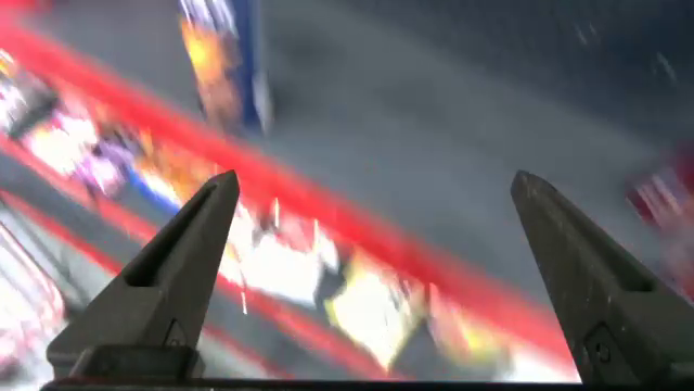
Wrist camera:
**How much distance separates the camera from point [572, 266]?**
About 93 millimetres

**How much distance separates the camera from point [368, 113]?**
About 374 millimetres

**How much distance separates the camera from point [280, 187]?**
About 323 millimetres

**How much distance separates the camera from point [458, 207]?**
About 327 millimetres

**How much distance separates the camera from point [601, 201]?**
About 372 millimetres

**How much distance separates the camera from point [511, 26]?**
About 437 millimetres

